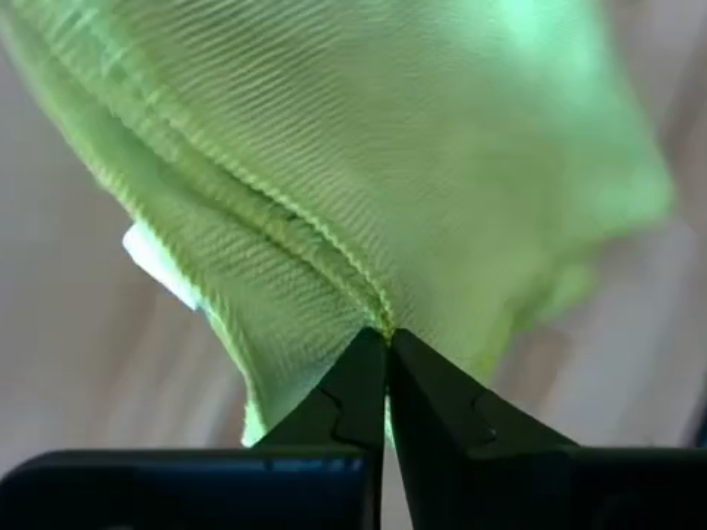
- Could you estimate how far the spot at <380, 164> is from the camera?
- Estimated at 13.9cm.
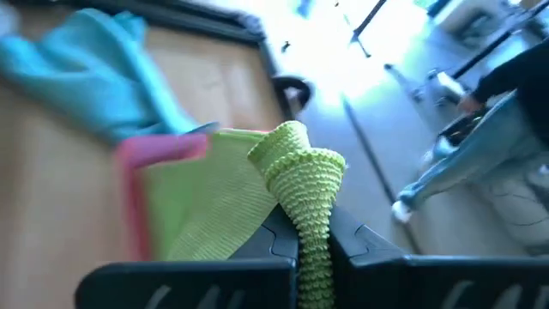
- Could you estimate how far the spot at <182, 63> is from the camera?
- Estimated at 43.1cm.
